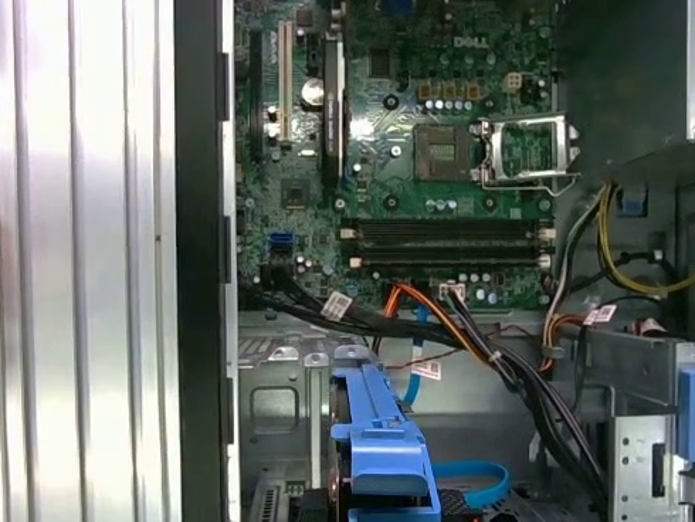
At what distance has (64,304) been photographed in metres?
0.423

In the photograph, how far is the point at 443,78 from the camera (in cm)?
43.4

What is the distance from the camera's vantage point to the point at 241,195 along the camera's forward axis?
418mm

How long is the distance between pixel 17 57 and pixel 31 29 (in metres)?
0.024

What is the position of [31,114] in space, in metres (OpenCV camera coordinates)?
(-0.238, -0.111, 0.427)

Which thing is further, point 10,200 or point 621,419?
point 10,200

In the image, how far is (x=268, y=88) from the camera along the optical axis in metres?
0.417

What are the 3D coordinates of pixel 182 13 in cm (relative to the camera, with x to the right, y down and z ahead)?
(-7.6, -11.3, 26.3)

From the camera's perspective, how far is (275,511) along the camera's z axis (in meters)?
0.367

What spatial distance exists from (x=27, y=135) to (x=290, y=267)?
0.732 feet

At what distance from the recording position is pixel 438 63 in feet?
1.425

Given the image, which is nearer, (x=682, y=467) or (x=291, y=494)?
(x=682, y=467)

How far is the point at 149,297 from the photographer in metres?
0.428

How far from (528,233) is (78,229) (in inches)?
13.38

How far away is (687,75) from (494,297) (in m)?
0.188

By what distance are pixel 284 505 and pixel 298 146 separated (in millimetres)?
257

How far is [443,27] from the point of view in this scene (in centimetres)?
43.4

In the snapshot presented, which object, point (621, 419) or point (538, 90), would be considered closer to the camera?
point (621, 419)

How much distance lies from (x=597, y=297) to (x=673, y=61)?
19.2cm

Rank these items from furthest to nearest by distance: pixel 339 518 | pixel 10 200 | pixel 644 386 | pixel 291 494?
pixel 10 200
pixel 291 494
pixel 644 386
pixel 339 518

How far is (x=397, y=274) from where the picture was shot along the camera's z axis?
1.377 ft

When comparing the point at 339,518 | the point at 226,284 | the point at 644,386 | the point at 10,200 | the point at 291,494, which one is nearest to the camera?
the point at 339,518

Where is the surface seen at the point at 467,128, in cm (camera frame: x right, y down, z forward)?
(9.1, -10.0, 43.4)
